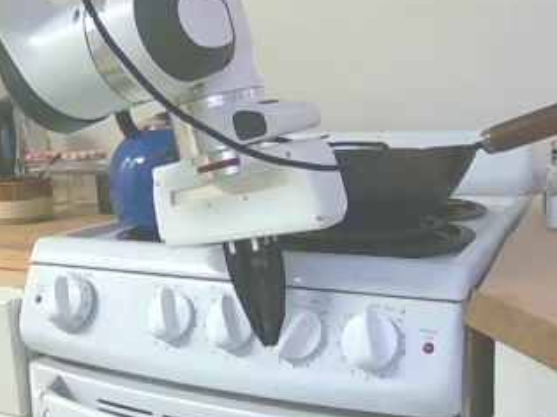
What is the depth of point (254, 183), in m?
0.583
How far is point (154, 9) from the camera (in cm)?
48.1
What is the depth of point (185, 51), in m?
0.494
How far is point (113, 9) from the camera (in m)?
0.489
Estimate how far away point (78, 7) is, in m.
0.512
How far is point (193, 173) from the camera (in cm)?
62.4
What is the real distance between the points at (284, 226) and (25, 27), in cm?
25.4
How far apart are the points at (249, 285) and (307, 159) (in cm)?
13.9
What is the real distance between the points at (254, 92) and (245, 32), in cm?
5.2
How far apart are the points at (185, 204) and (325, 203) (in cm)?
15.2
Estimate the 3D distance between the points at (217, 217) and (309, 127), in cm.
11.8
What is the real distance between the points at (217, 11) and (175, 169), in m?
0.168
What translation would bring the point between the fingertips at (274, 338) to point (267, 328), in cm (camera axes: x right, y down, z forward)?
-0.7, -1.2, -1.3
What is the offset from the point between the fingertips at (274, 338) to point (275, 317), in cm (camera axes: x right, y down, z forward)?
0.1, -2.1, -1.2
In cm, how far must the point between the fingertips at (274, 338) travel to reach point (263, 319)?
2.5
